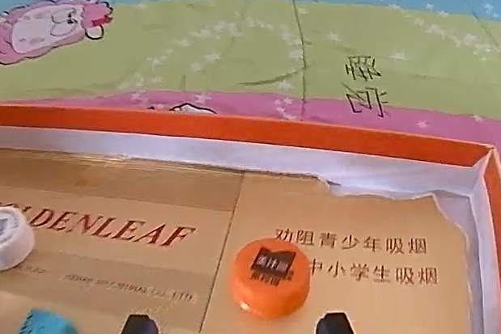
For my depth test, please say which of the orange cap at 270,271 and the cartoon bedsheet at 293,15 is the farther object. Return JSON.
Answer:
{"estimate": "cartoon bedsheet"}
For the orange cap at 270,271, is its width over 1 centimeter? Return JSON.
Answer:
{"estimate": true}
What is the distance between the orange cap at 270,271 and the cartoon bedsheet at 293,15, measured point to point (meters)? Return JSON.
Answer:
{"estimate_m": 0.226}
